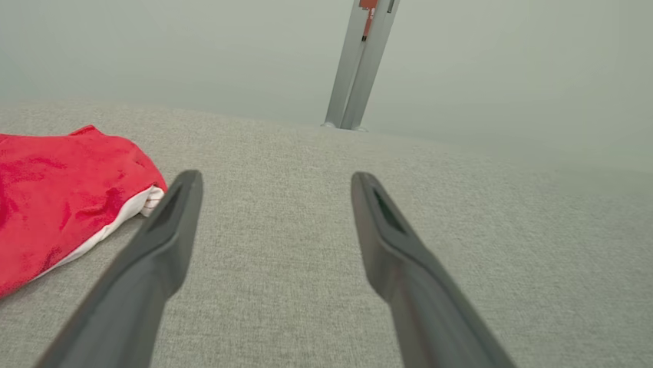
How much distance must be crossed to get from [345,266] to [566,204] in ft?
0.89

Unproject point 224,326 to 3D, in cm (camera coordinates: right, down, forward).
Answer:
(-5.6, 7.8, 20.4)

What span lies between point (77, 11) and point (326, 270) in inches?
25.77

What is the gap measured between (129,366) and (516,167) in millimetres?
487

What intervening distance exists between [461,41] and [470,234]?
530 mm

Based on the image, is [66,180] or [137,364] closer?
[137,364]

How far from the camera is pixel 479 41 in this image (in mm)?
738

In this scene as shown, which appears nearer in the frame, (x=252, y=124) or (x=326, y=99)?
(x=252, y=124)

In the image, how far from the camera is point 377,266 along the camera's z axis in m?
0.09

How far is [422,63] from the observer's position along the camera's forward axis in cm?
74.5

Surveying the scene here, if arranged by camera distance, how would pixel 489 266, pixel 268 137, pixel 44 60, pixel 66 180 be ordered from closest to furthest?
pixel 66 180, pixel 489 266, pixel 268 137, pixel 44 60

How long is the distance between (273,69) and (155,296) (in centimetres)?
68.0

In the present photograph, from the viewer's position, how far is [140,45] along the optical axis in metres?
0.63

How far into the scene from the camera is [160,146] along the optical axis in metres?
0.33

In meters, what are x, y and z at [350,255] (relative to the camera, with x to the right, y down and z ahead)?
(0.016, 0.049, 0.270)

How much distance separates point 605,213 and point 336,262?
31.1cm

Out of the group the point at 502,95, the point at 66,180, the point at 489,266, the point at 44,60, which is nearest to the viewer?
the point at 66,180

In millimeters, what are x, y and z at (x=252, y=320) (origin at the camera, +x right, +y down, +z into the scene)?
(-41, 77, 212)

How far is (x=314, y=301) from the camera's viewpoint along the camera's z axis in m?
0.23

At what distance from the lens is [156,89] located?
2.248ft

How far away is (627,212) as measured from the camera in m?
0.43

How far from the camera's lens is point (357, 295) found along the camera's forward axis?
24.5 centimetres

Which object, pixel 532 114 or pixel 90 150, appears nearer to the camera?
pixel 90 150
